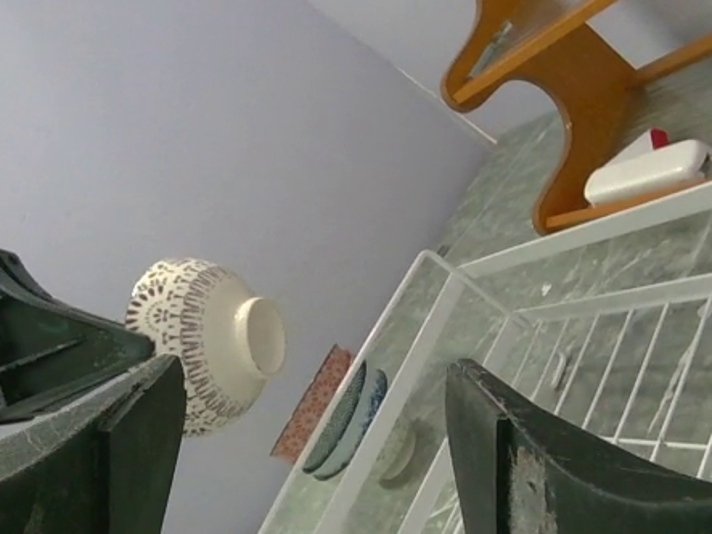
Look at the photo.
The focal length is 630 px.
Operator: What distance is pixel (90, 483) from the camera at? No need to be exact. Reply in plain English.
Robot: Approximately 9 centimetres.
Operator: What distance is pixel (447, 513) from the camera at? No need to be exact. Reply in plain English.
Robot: Approximately 48 centimetres.
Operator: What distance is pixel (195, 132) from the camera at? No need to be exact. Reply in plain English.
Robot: Approximately 82 centimetres.
